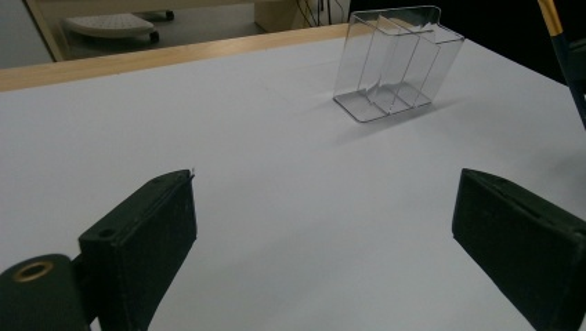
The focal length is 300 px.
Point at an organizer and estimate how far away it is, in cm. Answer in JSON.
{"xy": [394, 62], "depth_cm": 29.4}
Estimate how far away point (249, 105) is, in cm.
34.3
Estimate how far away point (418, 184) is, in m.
0.281
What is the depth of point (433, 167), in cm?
30.0
